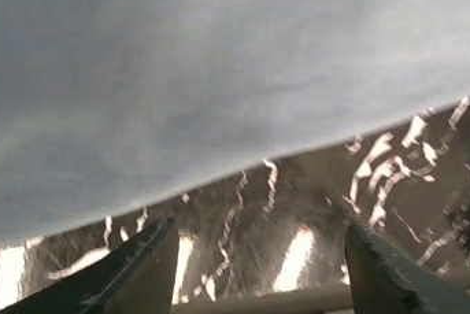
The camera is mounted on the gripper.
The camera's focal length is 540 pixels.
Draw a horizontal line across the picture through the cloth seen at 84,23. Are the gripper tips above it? No.
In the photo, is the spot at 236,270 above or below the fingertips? Below.
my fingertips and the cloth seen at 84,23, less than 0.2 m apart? Yes.
